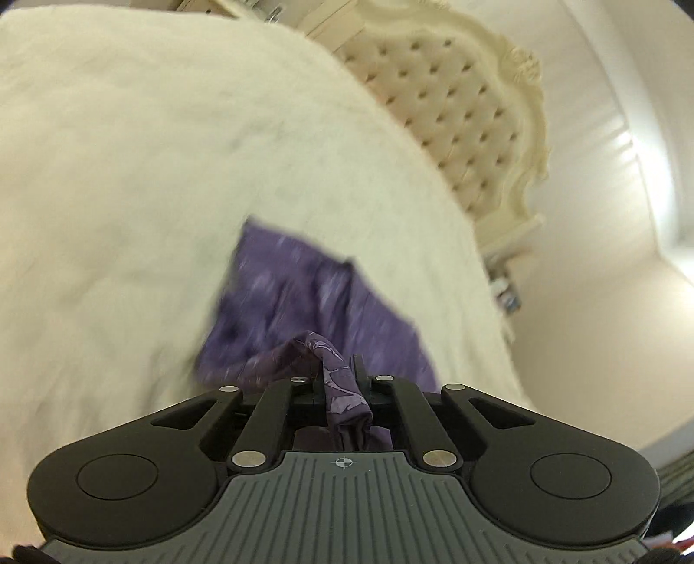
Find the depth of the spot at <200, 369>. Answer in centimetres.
about 27.3 centimetres
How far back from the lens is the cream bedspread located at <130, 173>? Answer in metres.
about 0.273 metres
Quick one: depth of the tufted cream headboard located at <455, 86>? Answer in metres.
about 1.315 metres
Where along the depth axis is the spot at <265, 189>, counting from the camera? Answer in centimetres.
about 47.0 centimetres
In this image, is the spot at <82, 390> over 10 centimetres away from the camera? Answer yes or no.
yes
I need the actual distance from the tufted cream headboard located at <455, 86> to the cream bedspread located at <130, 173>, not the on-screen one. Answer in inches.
about 62.8 inches
